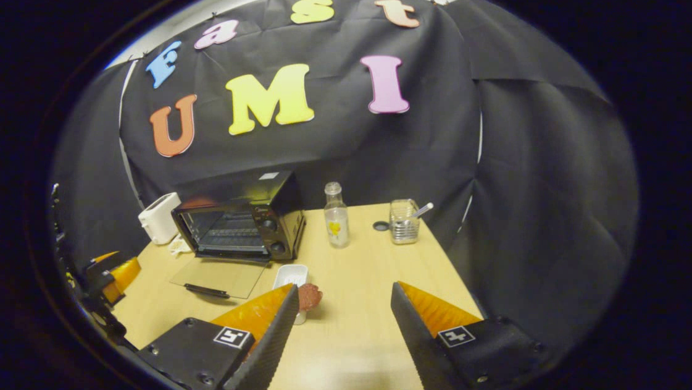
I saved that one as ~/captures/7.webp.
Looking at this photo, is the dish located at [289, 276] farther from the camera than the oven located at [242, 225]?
no
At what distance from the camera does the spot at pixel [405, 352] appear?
0.222 meters
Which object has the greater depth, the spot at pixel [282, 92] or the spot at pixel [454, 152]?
the spot at pixel [454, 152]
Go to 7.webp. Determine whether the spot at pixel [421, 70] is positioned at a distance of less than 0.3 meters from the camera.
no
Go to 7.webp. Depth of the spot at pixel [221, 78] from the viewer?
0.587 meters
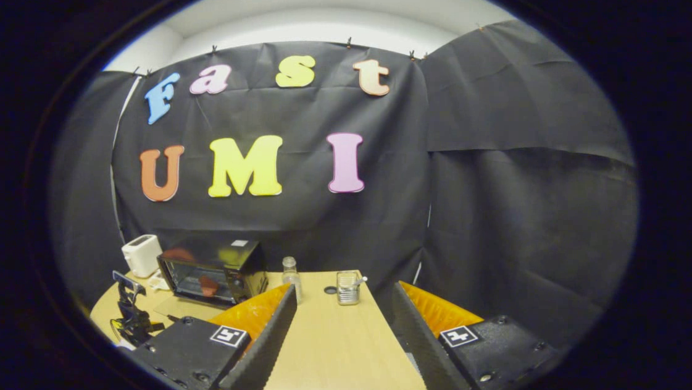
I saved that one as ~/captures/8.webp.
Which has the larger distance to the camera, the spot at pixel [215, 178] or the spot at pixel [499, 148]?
the spot at pixel [215, 178]
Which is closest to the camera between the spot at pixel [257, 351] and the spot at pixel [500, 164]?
the spot at pixel [257, 351]
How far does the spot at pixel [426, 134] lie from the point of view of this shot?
0.951 meters
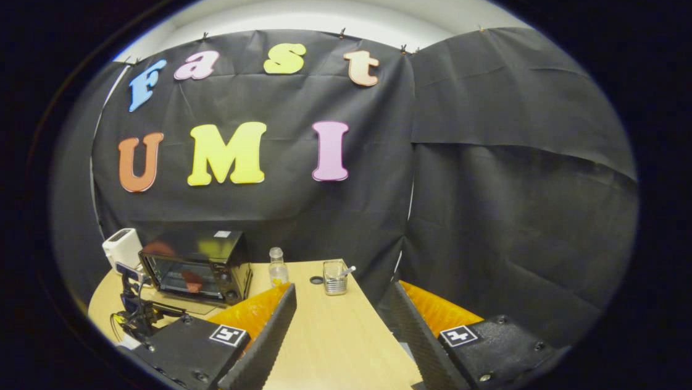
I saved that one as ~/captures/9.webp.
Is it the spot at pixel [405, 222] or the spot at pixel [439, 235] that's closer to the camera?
the spot at pixel [439, 235]
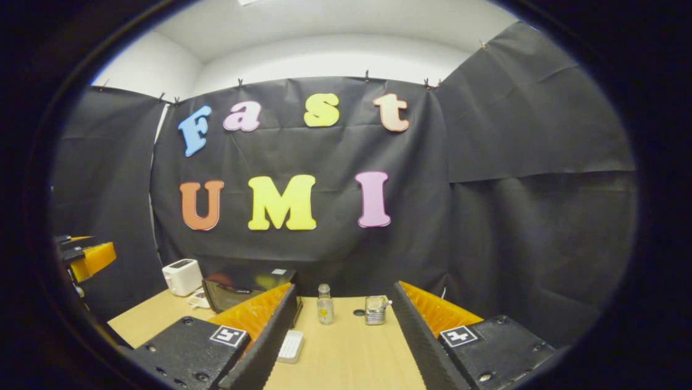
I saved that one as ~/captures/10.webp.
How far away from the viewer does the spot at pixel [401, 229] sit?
0.967 meters
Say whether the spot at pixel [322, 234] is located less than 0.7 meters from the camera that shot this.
no
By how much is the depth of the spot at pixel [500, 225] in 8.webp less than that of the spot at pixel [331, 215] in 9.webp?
0.356 meters
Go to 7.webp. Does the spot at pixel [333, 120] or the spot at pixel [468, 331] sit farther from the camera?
the spot at pixel [333, 120]
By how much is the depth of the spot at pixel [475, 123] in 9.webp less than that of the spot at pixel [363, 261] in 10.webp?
0.312 meters
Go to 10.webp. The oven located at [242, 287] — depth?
0.532 meters
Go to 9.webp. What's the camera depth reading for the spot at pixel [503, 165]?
0.543 meters
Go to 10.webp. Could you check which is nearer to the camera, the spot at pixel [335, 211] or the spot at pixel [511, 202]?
the spot at pixel [511, 202]
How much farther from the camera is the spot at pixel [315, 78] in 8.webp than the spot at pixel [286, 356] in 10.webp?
0.474 meters
